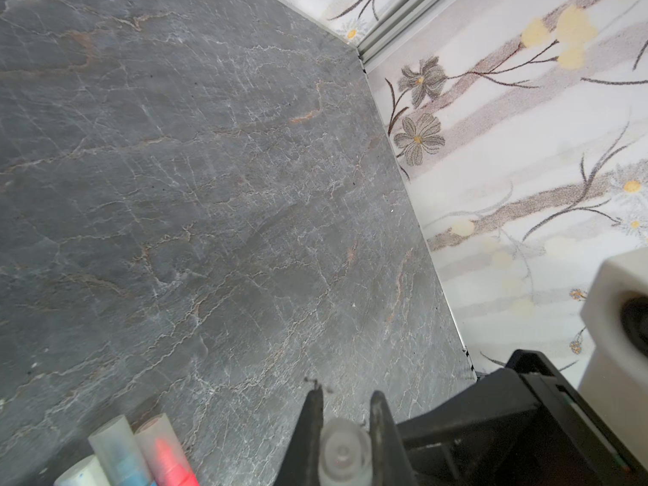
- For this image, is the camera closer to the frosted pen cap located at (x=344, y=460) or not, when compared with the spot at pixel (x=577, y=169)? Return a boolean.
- true
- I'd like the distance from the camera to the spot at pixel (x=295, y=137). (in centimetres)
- 33.8 centimetres
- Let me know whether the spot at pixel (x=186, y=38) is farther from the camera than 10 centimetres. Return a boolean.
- true
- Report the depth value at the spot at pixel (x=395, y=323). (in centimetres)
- 38.4 centimetres
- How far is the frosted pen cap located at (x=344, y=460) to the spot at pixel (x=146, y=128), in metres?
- 0.233 metres
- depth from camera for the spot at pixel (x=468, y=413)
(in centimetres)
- 10.8 centimetres
